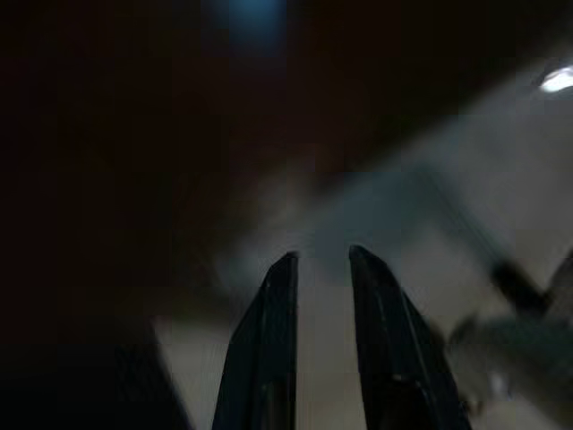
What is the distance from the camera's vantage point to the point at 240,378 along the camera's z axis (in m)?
0.069

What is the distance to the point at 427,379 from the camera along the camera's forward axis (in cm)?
6.7

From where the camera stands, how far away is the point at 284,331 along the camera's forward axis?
0.077 metres

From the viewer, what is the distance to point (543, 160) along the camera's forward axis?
0.830 m

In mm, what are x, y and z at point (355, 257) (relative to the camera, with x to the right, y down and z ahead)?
(20, 13, 105)

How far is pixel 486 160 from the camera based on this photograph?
83.9 cm

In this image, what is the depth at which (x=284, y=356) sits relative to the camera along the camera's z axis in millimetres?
73

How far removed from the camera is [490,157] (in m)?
0.840

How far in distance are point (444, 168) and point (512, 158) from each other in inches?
6.11

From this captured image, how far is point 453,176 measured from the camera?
83.6cm

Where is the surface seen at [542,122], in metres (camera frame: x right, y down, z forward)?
(0.598, -0.207, 0.852)

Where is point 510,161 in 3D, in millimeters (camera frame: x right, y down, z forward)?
(512, -112, 832)

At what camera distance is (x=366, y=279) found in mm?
92
